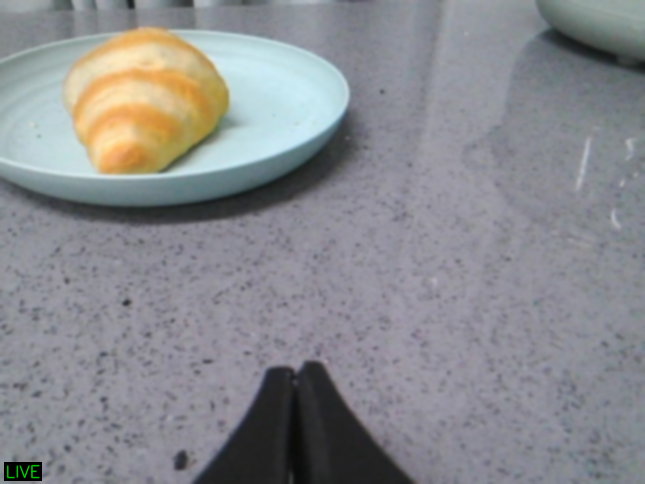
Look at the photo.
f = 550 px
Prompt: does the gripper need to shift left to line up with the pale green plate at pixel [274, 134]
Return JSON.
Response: {"result": true}

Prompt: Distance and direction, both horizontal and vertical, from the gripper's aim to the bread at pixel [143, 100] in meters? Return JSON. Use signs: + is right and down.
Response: {"right_m": -0.071, "down_m": -0.049}

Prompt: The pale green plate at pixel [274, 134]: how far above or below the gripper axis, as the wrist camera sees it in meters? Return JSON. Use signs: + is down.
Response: {"down_m": -0.028}

